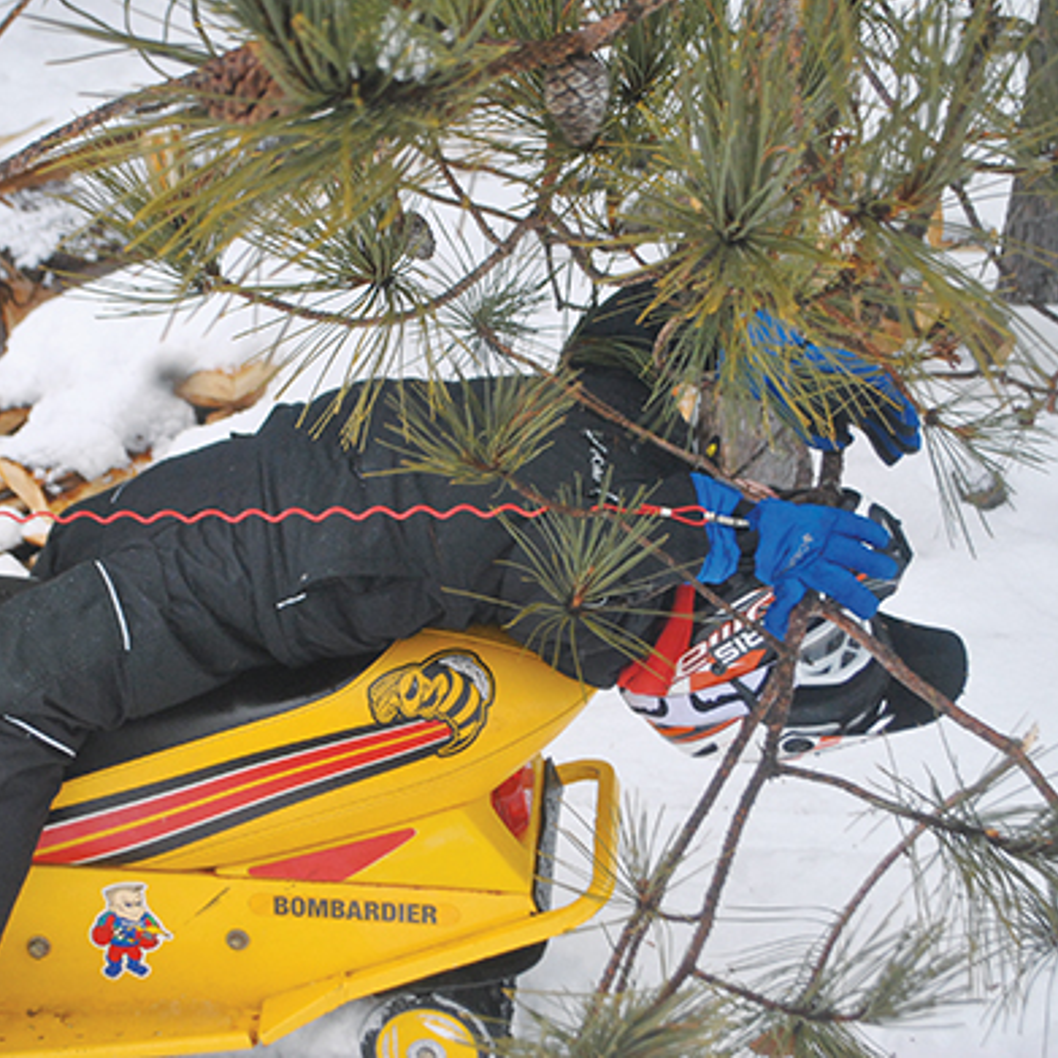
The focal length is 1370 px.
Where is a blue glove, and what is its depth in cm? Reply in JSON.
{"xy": [796, 550], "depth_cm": 125.1}
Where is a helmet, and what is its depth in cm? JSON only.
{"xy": [823, 691], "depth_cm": 138.7}
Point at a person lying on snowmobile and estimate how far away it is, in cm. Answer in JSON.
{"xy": [274, 610], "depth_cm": 134.0}
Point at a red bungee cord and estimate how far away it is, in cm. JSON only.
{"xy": [217, 512], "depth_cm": 136.7}
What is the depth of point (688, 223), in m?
0.831
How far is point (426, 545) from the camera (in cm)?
130.9
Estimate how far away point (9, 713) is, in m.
1.313
